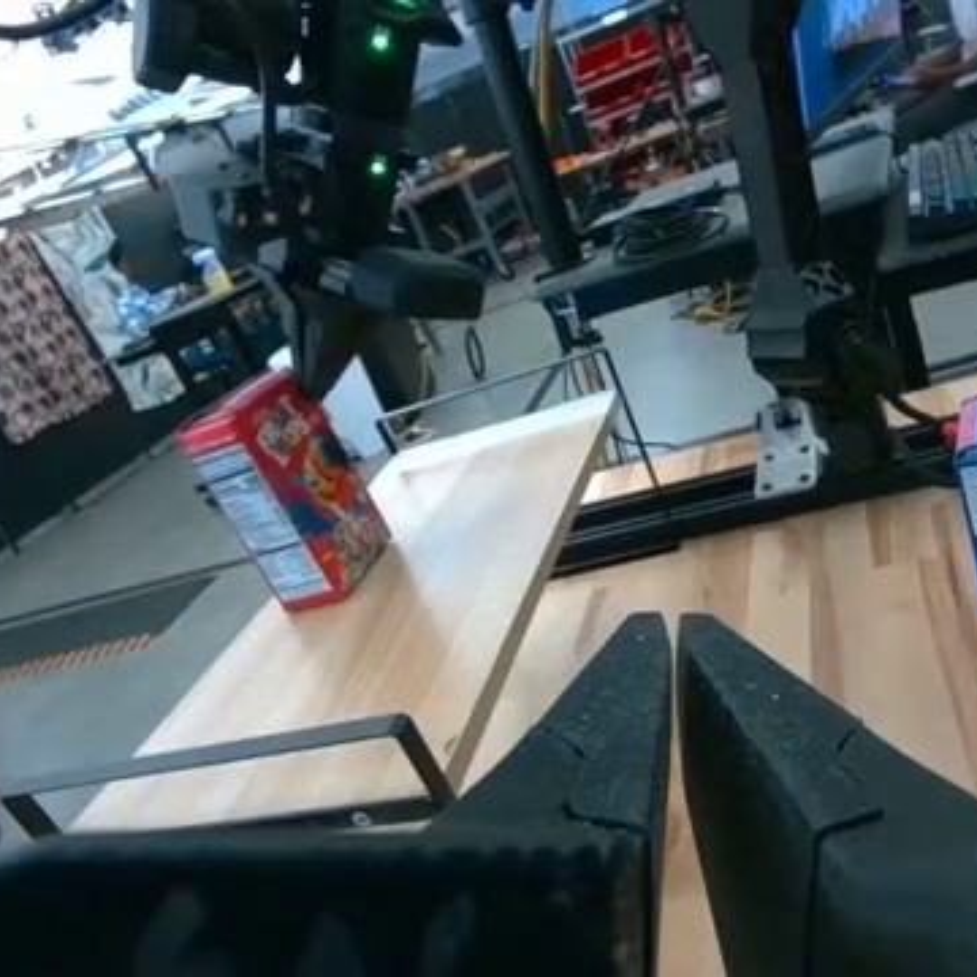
**Report the distance the red cereal box at column 283, row 489 lies ahead of the fingertips along the gripper's heading. Use inches.**
13.9 inches more.

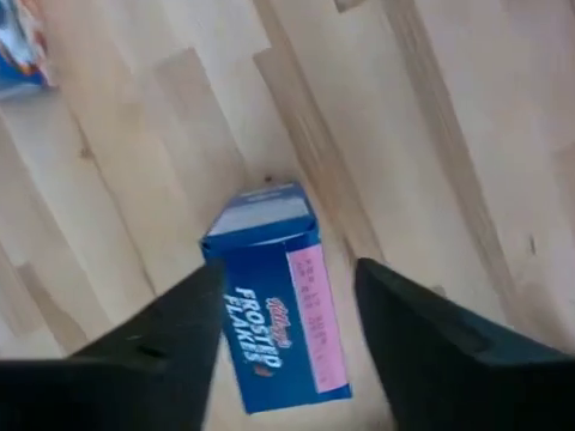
**Report the distance the upright blue cereal box at column 271, row 304 lies ahead of the fingertips along the gripper's heading. Use inches.**
0.8 inches more.

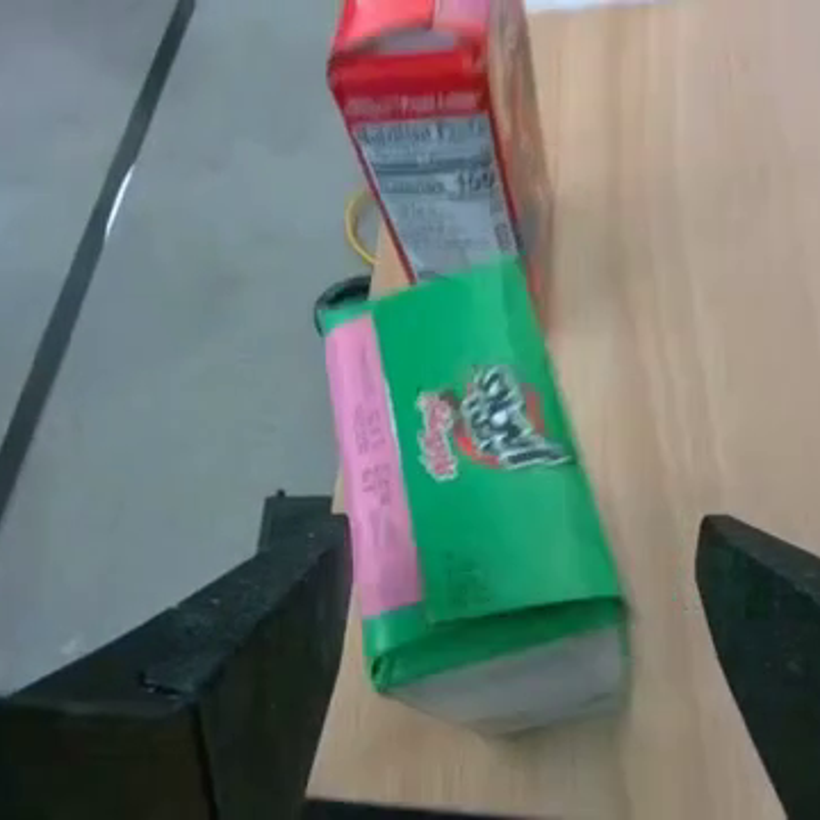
**Report the distance the green box at column 488, row 493 lies ahead of the fingertips along the gripper's heading. Use inches.**
0.4 inches more.

